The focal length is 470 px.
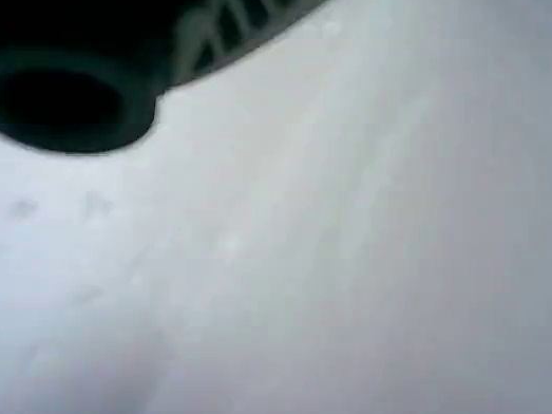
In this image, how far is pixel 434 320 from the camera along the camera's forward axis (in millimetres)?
210

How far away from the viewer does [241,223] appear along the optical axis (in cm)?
20.5

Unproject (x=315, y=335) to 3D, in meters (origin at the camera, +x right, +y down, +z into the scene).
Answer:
(0.018, 0.058, 0.212)

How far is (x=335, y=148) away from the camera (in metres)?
0.20

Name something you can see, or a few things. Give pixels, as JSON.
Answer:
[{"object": "black sleeve", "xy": [58, 98]}]

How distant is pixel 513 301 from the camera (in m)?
0.21

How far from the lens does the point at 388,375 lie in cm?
21.5

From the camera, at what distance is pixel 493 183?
20.1 cm

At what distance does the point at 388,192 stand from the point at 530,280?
0.248 ft

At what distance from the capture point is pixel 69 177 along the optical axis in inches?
8.00

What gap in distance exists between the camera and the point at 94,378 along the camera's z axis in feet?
0.71

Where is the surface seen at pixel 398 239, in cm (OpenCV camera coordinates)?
(5.3, 1.4, 20.5)

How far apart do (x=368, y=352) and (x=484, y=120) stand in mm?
113

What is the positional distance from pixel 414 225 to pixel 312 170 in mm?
50

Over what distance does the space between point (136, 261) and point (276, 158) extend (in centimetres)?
7.5
